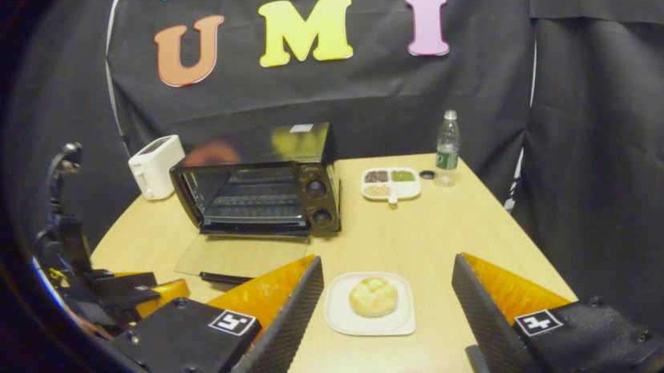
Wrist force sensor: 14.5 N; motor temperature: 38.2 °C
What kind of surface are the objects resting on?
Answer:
They are resting on a light wood-coloured table.
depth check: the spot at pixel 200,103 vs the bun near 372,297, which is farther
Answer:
the spot at pixel 200,103
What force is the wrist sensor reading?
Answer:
The wrist force sensor reads 14.5 N.
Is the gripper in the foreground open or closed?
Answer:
The gripper is open.
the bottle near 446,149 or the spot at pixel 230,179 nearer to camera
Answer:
the bottle near 446,149
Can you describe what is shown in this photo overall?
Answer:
A round bun sits on a white plate in front of a black toaster oven with its door open. Behind it are a white appliance, a divided white tray holding small portions of food, and a clear bottle with a green label. Black cloth with colourful letters hangs at the back, and gripper jaws reach in from the lower edge.
